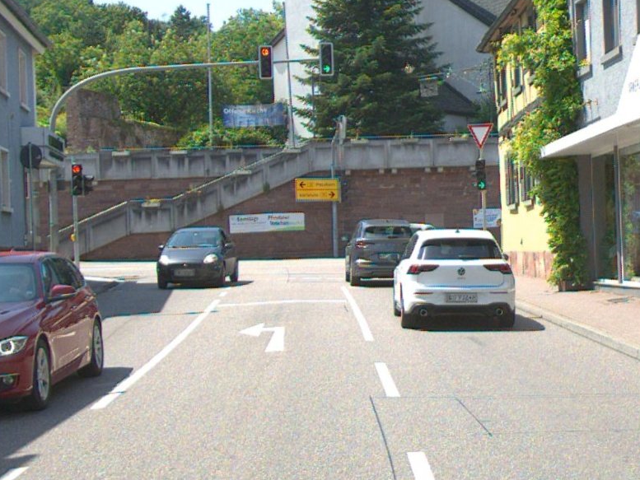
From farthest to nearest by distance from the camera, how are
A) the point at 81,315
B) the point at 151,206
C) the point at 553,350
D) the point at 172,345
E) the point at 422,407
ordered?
the point at 151,206 > the point at 172,345 > the point at 553,350 > the point at 81,315 > the point at 422,407

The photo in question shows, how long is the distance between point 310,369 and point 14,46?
22.8 meters

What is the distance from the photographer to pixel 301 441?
9.78 metres

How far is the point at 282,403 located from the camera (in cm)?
1185

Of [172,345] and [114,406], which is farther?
[172,345]

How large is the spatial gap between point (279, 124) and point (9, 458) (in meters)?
61.0

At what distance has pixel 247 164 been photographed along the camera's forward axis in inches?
2623

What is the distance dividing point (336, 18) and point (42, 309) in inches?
2365

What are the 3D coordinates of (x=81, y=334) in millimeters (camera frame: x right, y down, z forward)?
(-2484, 951, 14546)

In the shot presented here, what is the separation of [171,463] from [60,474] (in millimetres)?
725

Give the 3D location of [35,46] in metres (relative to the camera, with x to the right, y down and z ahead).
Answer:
(-7.66, -5.02, 37.58)

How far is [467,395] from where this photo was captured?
1219 centimetres

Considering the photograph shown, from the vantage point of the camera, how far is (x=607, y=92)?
78.3 ft

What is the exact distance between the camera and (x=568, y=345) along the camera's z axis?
55.8 feet

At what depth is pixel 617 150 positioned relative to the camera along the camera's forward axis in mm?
23889

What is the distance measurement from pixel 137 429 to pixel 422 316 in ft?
31.2

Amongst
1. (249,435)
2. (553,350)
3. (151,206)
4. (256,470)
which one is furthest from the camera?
(151,206)

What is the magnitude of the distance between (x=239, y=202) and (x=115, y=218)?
5692 millimetres

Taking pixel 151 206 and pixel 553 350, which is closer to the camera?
pixel 553 350

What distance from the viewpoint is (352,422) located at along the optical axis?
10.7m

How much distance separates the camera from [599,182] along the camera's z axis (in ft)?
85.6

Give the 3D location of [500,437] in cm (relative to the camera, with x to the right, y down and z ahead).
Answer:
(134, 141, 983)
